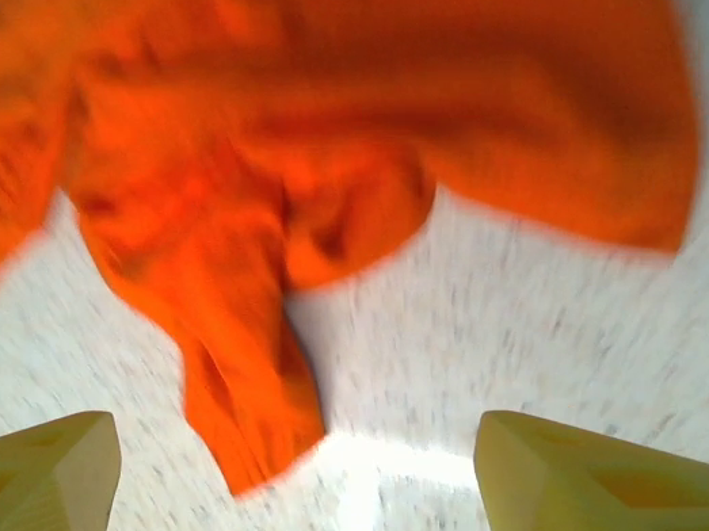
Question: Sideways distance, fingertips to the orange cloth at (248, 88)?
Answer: Left 0.018 m.

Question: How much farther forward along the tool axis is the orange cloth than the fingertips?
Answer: ~0.145 m.

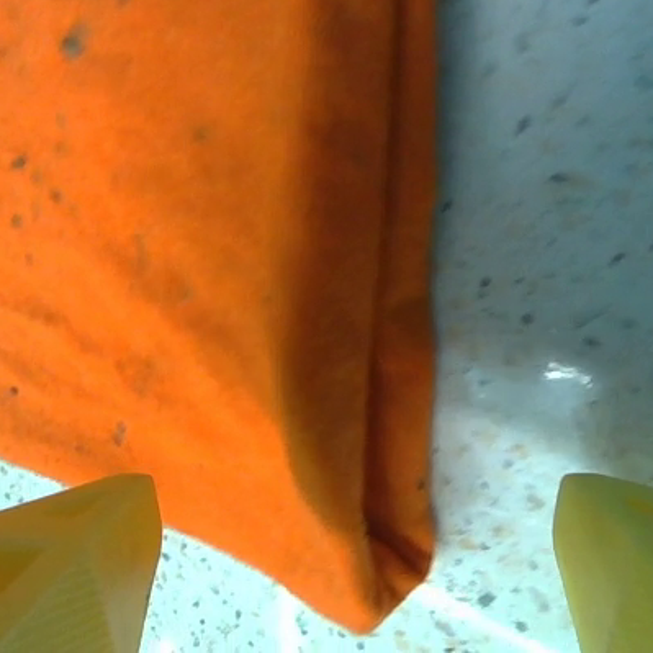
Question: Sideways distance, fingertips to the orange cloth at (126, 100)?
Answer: Left 0.042 m.

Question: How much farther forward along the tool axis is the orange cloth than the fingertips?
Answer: ~0.051 m.

